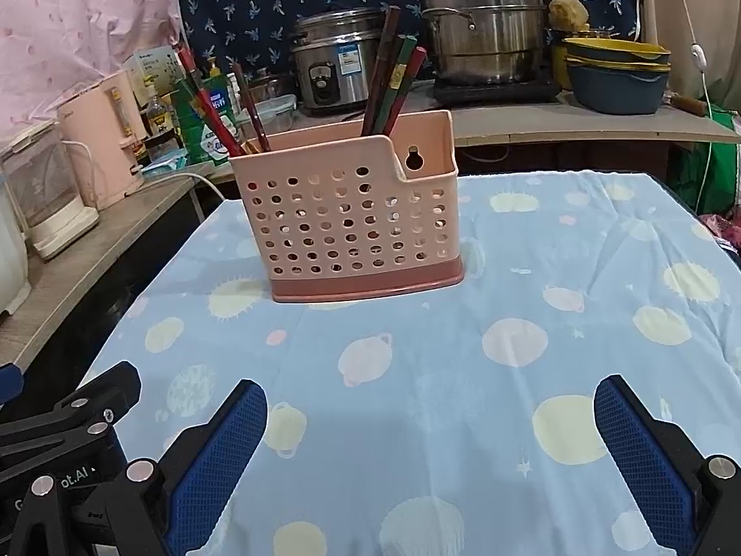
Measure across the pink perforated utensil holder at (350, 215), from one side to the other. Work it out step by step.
Real size ≈ 16.0 cm
Edges: (339, 123), (360, 298)
Size in the image = √((360 - 339)² + (298 - 123)²) = 176 px
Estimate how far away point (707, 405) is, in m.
0.221
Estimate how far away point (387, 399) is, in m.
0.267
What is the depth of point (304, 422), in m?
0.257
